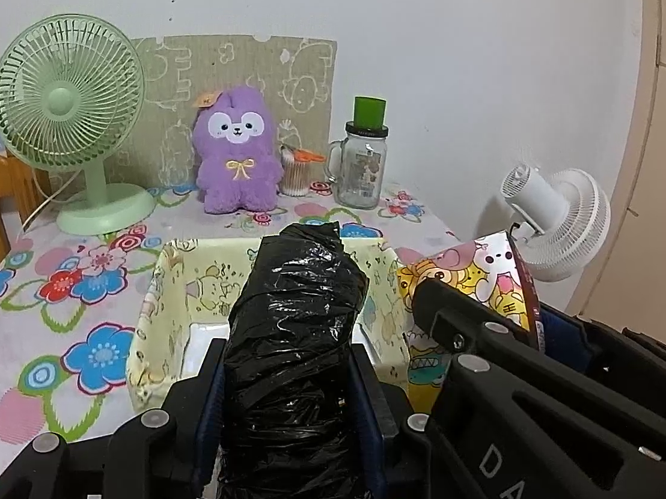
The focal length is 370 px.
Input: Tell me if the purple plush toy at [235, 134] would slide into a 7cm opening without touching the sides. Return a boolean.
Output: False
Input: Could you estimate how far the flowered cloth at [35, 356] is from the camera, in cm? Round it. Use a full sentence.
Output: The distance from the camera to the flowered cloth at [35, 356] is 30cm.
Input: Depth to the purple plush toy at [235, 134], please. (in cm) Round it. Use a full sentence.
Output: Along the camera's viewing axis, the purple plush toy at [235, 134] is 58cm out.
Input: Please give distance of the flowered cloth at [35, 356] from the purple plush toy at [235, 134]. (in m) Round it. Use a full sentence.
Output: The Euclidean distance from the flowered cloth at [35, 356] to the purple plush toy at [235, 134] measures 0.44m.
